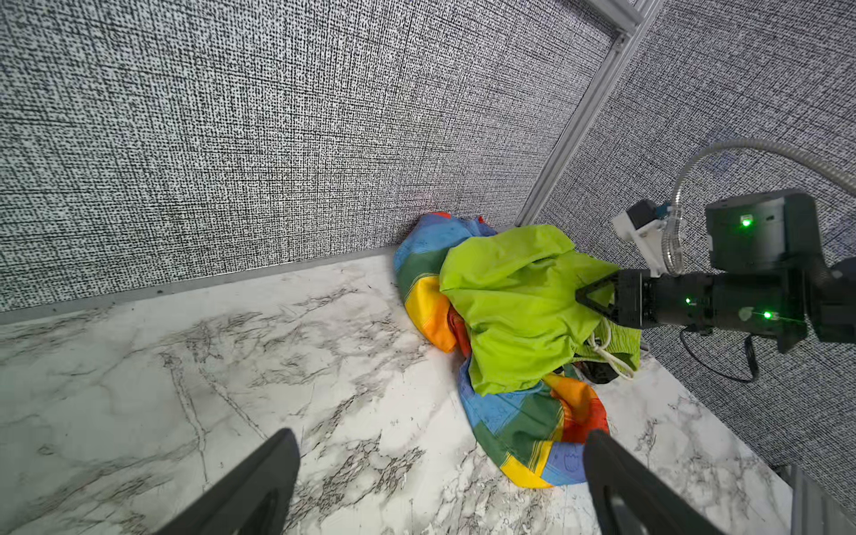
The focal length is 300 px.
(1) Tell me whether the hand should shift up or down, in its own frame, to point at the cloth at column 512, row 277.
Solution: down
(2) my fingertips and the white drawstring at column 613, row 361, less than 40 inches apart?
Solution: yep
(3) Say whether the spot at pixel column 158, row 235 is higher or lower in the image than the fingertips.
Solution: higher
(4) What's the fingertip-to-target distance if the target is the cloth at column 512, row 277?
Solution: 15.8 inches
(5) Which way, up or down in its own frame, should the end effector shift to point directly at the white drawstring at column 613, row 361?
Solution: down
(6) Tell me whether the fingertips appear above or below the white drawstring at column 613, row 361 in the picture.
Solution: below
